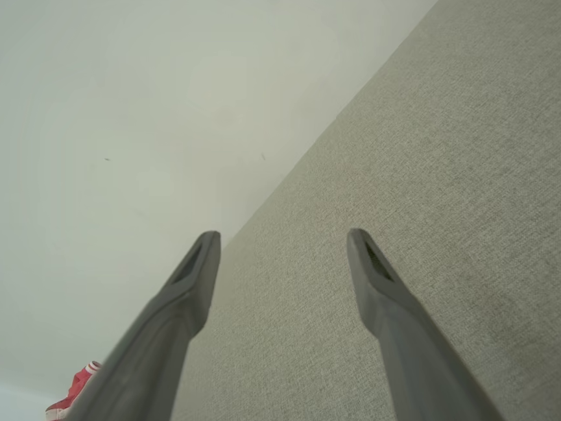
Query: If I'm looking through this camera, how far away is the spot at <502, 305>? Round it. Write numbers in words.
Result: Fourteen centimetres
Query: Which one is less deep in the scene, the spot at <453, 55> or the spot at <34, 67>?
Result: The spot at <453, 55>
Query: Please determine how far apart the spot at <205, 211> and the spot at <353, 174> are. Round it. Write numbers in words.
Result: Forty-seven centimetres
Query: what depth is the spot at <458, 321> at
Round it. Write numbers in words.
Result: Fifteen centimetres
